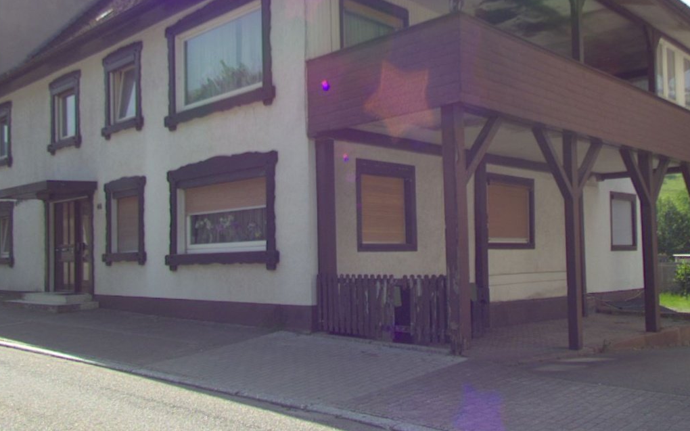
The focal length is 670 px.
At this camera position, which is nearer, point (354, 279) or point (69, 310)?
point (354, 279)

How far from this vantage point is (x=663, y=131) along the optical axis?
12716mm

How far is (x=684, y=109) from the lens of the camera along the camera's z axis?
1352 cm

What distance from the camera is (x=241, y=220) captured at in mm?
12024

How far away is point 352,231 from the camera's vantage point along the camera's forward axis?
10.5 meters

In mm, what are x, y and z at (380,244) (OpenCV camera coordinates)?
(599, 468, 11143)

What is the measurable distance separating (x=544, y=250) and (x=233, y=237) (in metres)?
7.03

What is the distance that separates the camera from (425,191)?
11830mm

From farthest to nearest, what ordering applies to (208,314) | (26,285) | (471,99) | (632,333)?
(26,285) > (632,333) > (208,314) > (471,99)

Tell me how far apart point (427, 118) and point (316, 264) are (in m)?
2.64

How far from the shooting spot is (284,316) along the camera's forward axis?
10304 millimetres

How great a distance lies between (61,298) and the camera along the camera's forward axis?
14619 mm

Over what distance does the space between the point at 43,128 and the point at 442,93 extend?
40.4ft

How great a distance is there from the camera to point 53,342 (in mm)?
10617

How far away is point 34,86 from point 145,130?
19.2ft

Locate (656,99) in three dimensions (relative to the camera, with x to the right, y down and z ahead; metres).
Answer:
(5.83, -2.10, 12.52)

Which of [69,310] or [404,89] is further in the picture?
[69,310]

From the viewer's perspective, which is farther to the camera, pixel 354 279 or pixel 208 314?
pixel 208 314

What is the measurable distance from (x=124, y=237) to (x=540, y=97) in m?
8.98

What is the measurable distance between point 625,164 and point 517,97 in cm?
747

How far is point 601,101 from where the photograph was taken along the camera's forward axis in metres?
10.7

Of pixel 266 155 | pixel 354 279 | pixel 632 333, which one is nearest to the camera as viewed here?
pixel 354 279

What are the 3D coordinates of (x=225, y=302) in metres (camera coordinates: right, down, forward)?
(-2.00, 1.42, 11.38)
